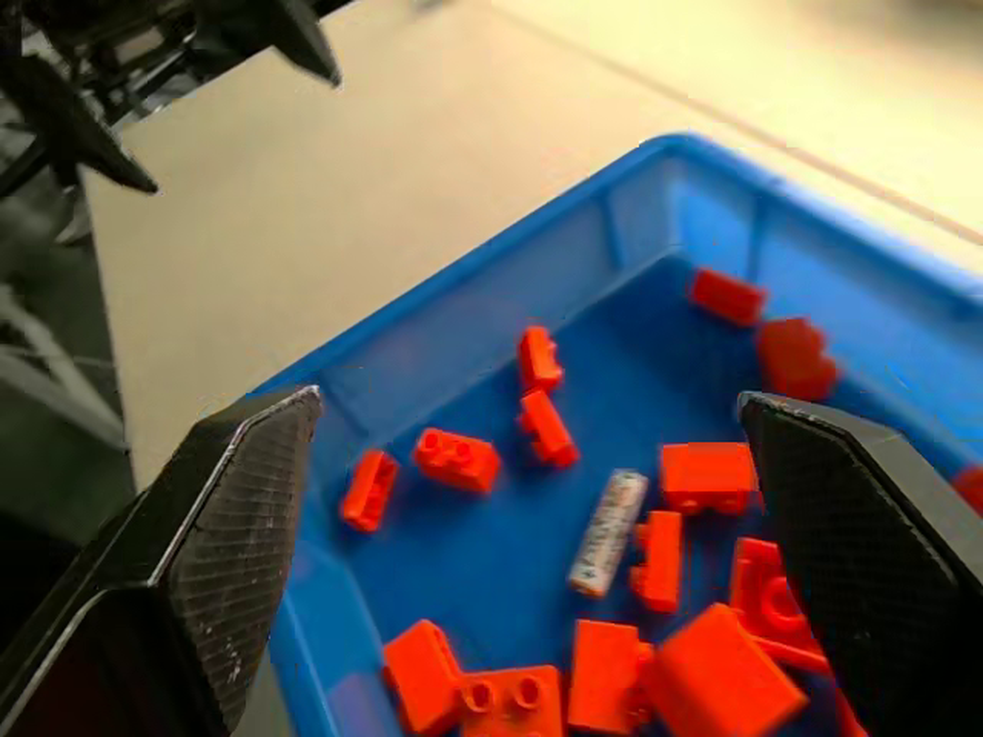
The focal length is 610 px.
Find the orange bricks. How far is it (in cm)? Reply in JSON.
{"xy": [456, 458], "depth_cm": 23.7}
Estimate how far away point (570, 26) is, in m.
0.46
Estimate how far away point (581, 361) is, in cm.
26.4
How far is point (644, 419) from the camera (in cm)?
23.8
